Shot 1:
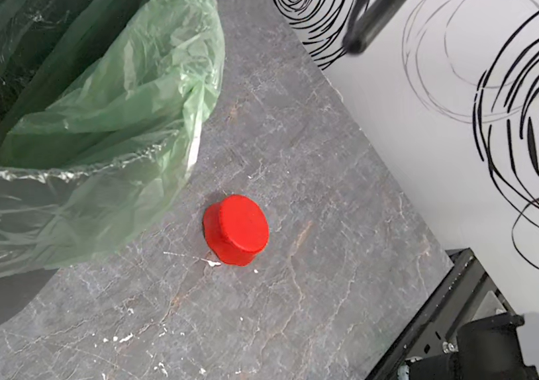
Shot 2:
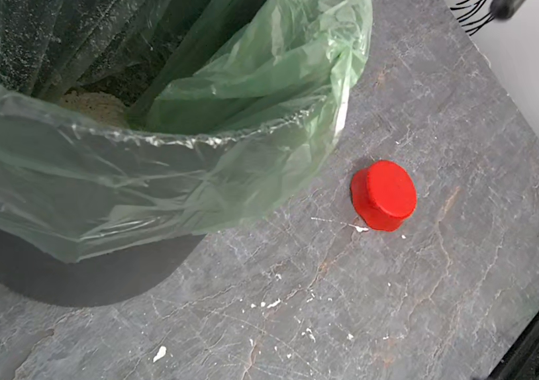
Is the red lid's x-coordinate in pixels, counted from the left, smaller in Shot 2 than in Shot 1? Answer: no
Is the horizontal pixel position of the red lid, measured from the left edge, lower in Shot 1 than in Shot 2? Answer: yes
